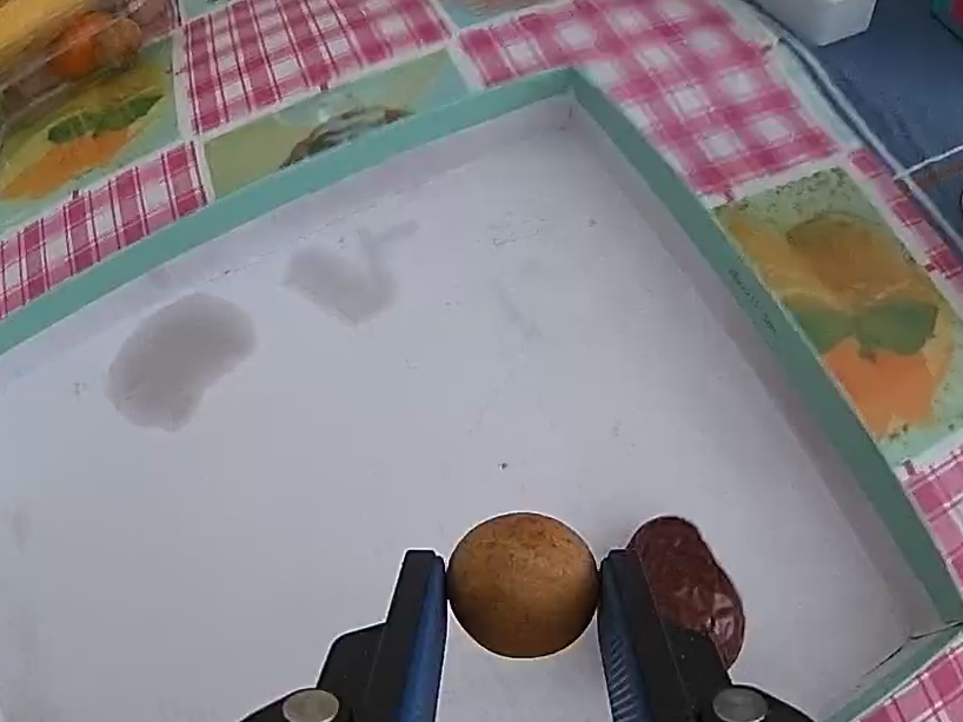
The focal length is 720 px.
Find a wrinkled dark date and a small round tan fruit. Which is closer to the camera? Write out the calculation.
Wrinkled dark date: pixel (690, 589), depth ≈ 16.6 cm
Small round tan fruit: pixel (519, 578), depth ≈ 11.3 cm
Compare the depths: 11.3 < 16.6
Closer to the camera: small round tan fruit
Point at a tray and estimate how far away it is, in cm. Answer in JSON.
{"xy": [186, 468], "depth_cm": 22.0}
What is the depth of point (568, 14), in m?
0.30
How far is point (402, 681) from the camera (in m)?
0.08
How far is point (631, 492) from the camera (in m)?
0.21
